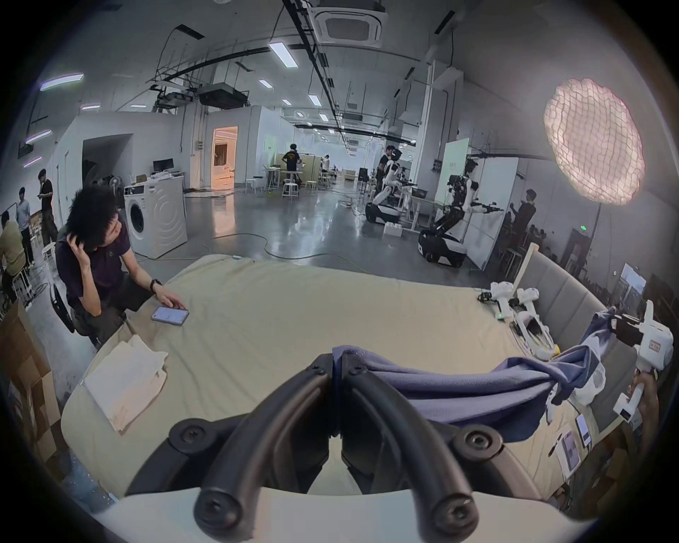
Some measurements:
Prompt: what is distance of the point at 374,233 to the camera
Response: 130.8 inches.

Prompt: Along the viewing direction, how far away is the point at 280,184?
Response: 232.4 inches.

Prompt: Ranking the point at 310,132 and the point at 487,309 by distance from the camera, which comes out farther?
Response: The point at 310,132.

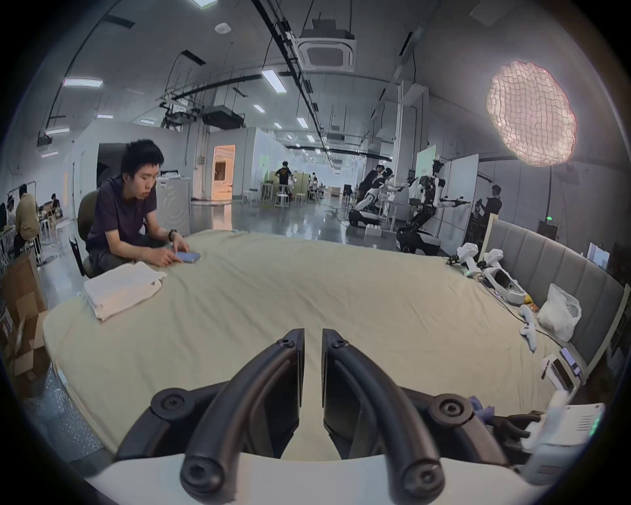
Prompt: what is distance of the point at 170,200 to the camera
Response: 70.5 inches.

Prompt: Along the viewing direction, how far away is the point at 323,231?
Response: 137.5 inches.

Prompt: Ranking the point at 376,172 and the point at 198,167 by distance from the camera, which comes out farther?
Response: The point at 198,167.

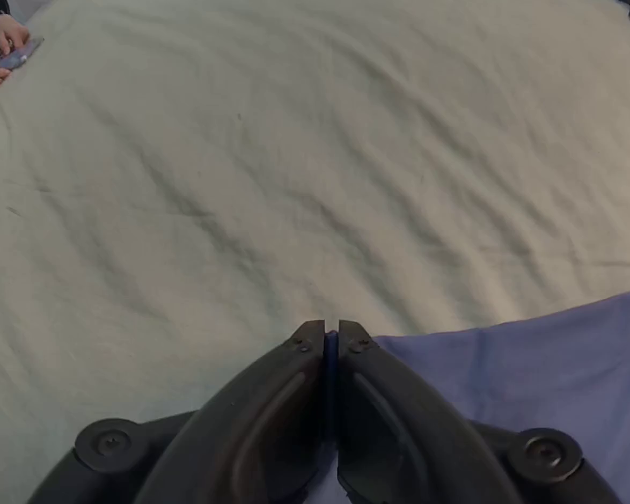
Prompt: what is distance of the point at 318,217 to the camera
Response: 6.6 inches.

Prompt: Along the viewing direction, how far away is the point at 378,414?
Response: 2.8 inches.

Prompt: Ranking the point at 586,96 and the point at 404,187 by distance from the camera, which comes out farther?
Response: The point at 586,96.

